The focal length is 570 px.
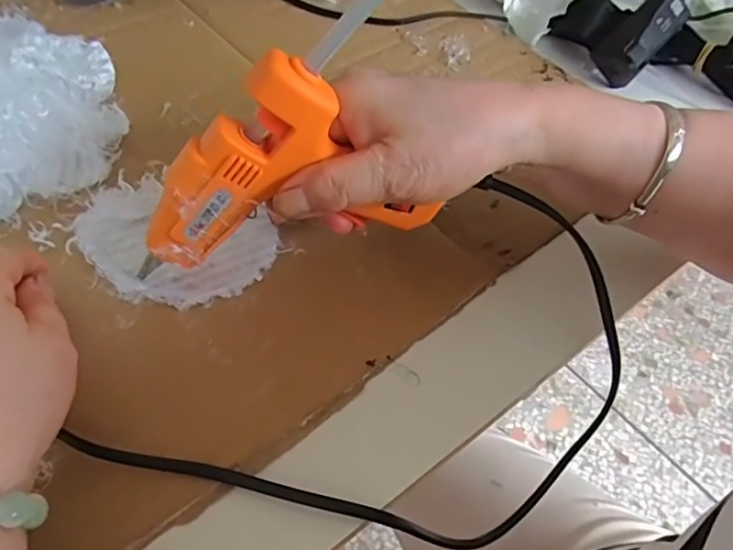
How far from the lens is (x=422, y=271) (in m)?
0.313

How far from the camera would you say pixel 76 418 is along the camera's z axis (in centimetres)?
24.5

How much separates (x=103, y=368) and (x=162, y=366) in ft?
0.086

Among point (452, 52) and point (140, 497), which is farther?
point (452, 52)

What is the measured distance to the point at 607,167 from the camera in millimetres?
262

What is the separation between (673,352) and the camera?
1.236 m

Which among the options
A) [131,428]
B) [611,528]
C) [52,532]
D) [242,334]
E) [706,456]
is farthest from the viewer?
[706,456]

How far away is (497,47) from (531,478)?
1.122ft

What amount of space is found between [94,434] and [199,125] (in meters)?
0.206

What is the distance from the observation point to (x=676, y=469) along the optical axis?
3.541 feet

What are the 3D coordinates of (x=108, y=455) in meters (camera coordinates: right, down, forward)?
(-0.104, 0.072, 0.230)

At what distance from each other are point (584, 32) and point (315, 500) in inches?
15.65

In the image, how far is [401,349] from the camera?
287mm

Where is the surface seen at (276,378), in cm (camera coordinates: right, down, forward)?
(-4.2, 4.8, 26.8)

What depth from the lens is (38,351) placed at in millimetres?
199

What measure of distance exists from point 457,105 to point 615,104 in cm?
8.0

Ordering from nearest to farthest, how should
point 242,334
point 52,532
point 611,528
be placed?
point 52,532 < point 242,334 < point 611,528

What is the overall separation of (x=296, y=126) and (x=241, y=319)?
101 mm

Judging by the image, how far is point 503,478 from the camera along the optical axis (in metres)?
0.441

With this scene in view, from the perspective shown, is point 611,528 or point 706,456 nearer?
point 611,528

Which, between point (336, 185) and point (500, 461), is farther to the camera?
point (500, 461)

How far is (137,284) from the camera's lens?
11.23 inches

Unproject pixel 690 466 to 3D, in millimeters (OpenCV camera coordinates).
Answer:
(616, 363, 1086)
